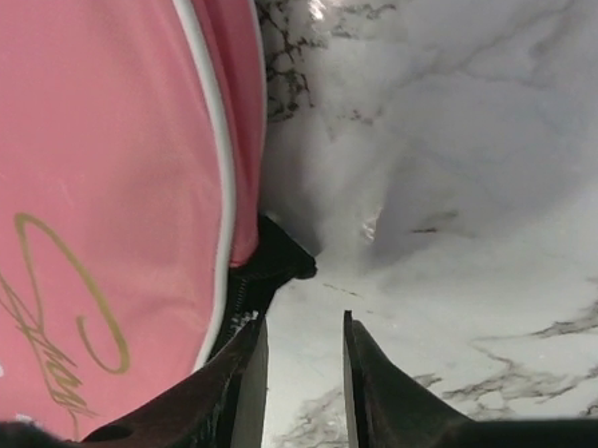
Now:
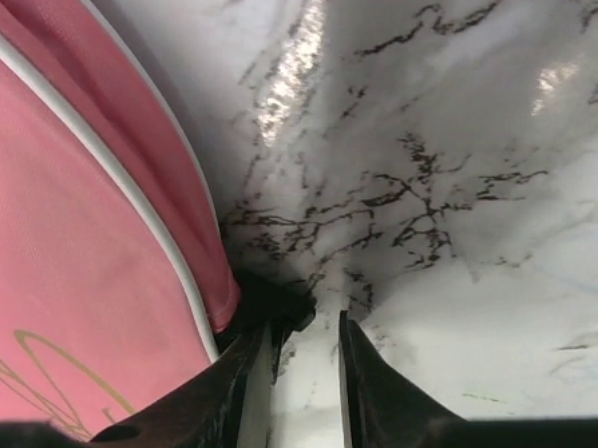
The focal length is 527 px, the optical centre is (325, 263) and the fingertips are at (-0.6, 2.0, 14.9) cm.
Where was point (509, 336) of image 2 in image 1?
[364, 212]
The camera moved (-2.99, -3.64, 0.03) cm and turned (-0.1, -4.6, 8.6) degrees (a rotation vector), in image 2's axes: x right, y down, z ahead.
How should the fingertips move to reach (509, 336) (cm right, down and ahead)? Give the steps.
Same point in image 1: (364, 212)
Lens distortion: small
Corrected for the turn = (364, 212) rotated by (0.1, 4.6, -8.6) degrees = (398, 202)
Parallax in y = 202 - 336 = -134 px
Pixels from centre = 202 - 263 = -61 px
Depth = (focal length * move down - pixels from centre * move ahead) / parallax = (527 * (-3.64) - (-61) * 0.03) / (-134) = (-1918.28 - (-1.83)) / (-134) = -1916.45 / (-134) = 14.3 cm
Right of the camera = (x - centre x) * depth / focal length = (509 - 325) * 14.3 / 527 = 5.0 cm
Down from the camera = (y - centre y) * depth / focal length = (336 - 263) * 14.3 / 527 = 2.0 cm
Offset = (right, down, depth) - fingertips = (5.0, 2.0, 14.3) - (-0.6, 2.0, 14.9) = (5.6, 0.0, -0.6) cm
Between the fingers? no
